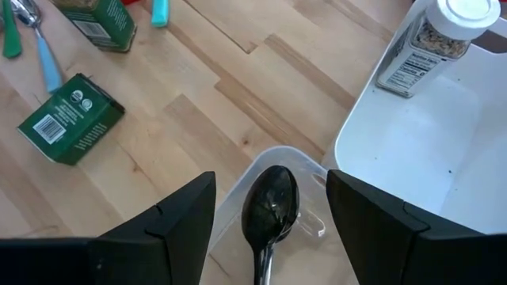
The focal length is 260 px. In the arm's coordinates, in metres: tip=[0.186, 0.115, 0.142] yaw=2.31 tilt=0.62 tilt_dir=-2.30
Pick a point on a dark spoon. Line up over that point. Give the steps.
Dark spoon: pixel (272, 201)
Spot straight below the gripper: (274, 196)
Error right in the picture ≈ -0.002 m
Error up in the picture ≈ -0.004 m
Picture right, in the arm's axes = (cos(yaw), sin(yaw)) = (cos(2.31), sin(2.31)) = (-0.674, 0.739)
Picture up, in the arm's axes = (-sin(yaw), cos(yaw)) = (-0.739, -0.674)
Move = error right × picture right + error up × picture up = -0.002 × (-0.674, 0.739) + (-0.004) × (-0.739, -0.674) = (0.004, 0.001) m
Goal = tip + move = (0.186, 0.115) + (0.004, 0.001) = (0.190, 0.116) m
Length of the move = √(0.004² + 0.001²) = 0.004 m
Already lined up (within 0.02 m)? 0.004 < 0.02, so yes
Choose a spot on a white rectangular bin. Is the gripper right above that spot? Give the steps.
White rectangular bin: pixel (420, 145)
Spot straight below the gripper: (274, 196)
Error right in the picture ≈ 0.155 m
Error up in the picture ≈ 0.055 m
Picture right, in the arm's axes = (cos(yaw), sin(yaw)) = (cos(2.31), sin(2.31)) = (-0.674, 0.739)
Picture up, in the arm's axes = (-sin(yaw), cos(yaw)) = (-0.739, -0.674)
Move = error right × picture right + error up × picture up = 0.155 × (-0.674, 0.739) + 0.055 × (-0.739, -0.674) = (-0.145, 0.077) m
Goal = tip + move = (0.186, 0.115) + (-0.145, 0.077) = (0.041, 0.192) m
Length of the move = √((-0.145)² + 0.077²) = 0.164 m
Lined up (within 0.02 m)? 0.164 ≥ 0.02, so no
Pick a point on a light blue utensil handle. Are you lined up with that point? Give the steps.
Light blue utensil handle: pixel (159, 12)
Spot straight below the gripper: (274, 196)
Error right in the picture ≈ -0.134 m
Error up in the picture ≈ 0.218 m
Picture right, in the arm's axes = (cos(yaw), sin(yaw)) = (cos(2.31), sin(2.31)) = (-0.674, 0.739)
Picture up, in the arm's axes = (-sin(yaw), cos(yaw)) = (-0.739, -0.674)
Move = error right × picture right + error up × picture up = -0.134 × (-0.674, 0.739) + 0.218 × (-0.739, -0.674) = (-0.071, -0.246) m
Goal = tip + move = (0.186, 0.115) + (-0.071, -0.246) = (0.115, -0.131) m
Length of the move = √((-0.071)² + (-0.246)²) = 0.256 m
Lined up (within 0.02 m)? 0.256 ≥ 0.02, so no
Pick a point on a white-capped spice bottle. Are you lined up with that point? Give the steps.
White-capped spice bottle: pixel (432, 44)
Spot straight below the gripper: (274, 196)
Error right in the picture ≈ 0.128 m
Error up in the picture ≈ 0.118 m
Picture right, in the arm's axes = (cos(yaw), sin(yaw)) = (cos(2.31), sin(2.31)) = (-0.674, 0.739)
Picture up, in the arm's axes = (-sin(yaw), cos(yaw)) = (-0.739, -0.674)
Move = error right × picture right + error up × picture up = 0.128 × (-0.674, 0.739) + 0.118 × (-0.739, -0.674) = (-0.173, 0.015) m
Goal = tip + move = (0.186, 0.115) + (-0.173, 0.015) = (0.013, 0.130) m
Length of the move = √((-0.173)² + 0.015²) = 0.174 m
Lined up (within 0.02 m)? 0.174 ≥ 0.02, so no
